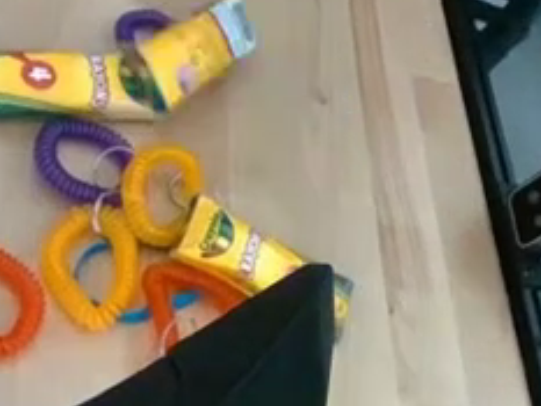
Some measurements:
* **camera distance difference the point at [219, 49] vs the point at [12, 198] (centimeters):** 7.6
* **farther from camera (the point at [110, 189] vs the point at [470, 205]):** point at [470, 205]
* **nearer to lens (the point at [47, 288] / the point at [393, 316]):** point at [47, 288]
